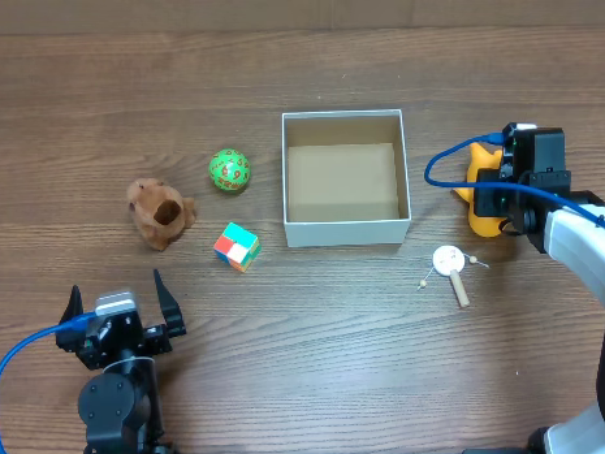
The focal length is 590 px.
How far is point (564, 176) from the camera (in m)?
0.710
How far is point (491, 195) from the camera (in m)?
0.839
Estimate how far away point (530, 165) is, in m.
0.723
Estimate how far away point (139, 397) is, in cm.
61.1
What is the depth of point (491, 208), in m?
0.843
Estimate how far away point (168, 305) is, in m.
0.718
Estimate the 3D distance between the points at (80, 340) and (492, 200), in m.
0.567
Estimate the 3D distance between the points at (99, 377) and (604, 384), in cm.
47.7
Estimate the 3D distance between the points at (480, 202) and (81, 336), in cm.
54.9
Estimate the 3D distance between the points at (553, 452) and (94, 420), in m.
0.492
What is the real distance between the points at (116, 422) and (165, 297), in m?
0.182
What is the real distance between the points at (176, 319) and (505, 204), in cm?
45.0
